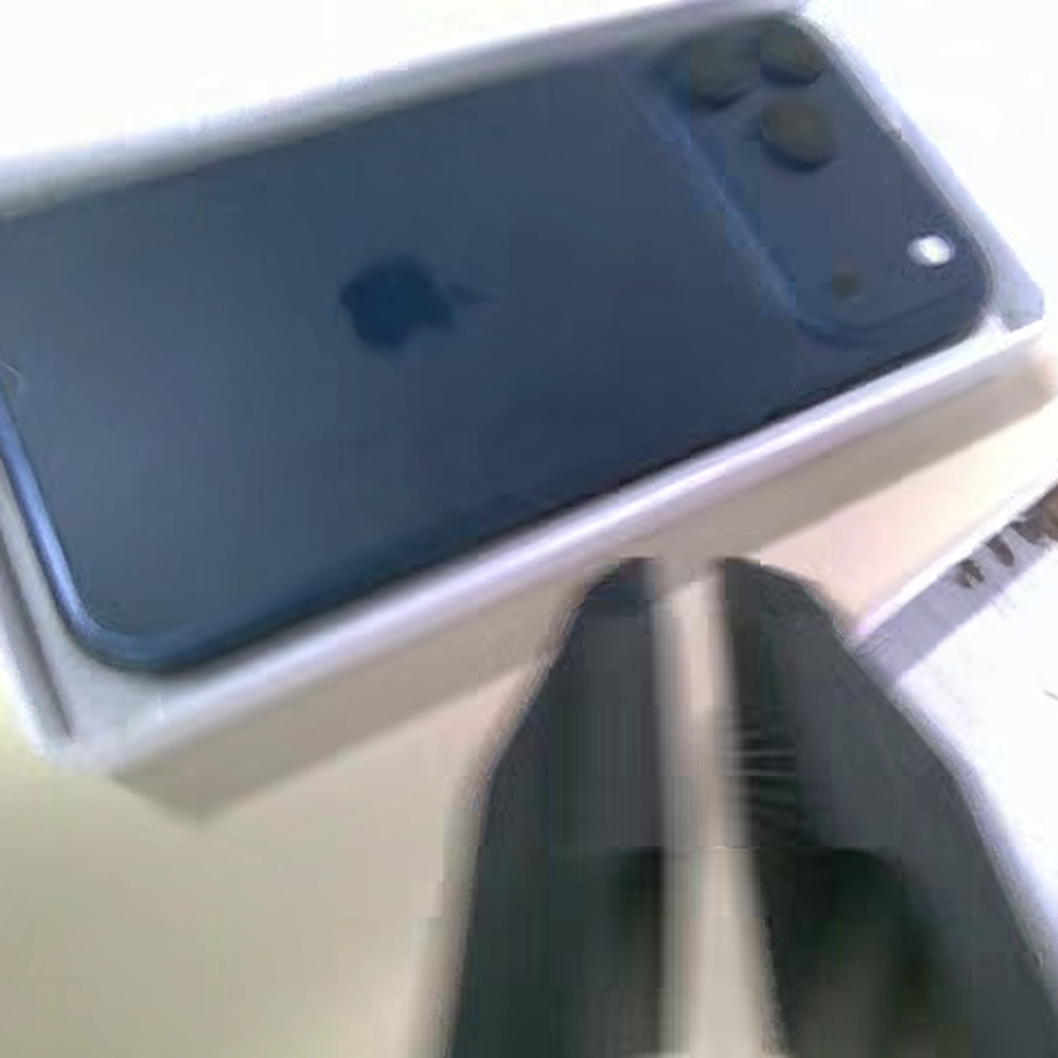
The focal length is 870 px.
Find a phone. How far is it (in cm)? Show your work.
Location: (719, 181)
Edge pixels: (10, 475), (896, 140)
Span in the image = √((896 − 10)² + (475 − 140)²) = 947 px
Real span ≈ 16.2 cm
Depth = focal length × real span ÷ span in the image = 870 × 16.2 ÷ 947 = 14.9 cm
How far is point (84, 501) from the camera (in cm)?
11.4
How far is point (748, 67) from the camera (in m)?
0.17
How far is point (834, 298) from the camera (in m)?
0.15
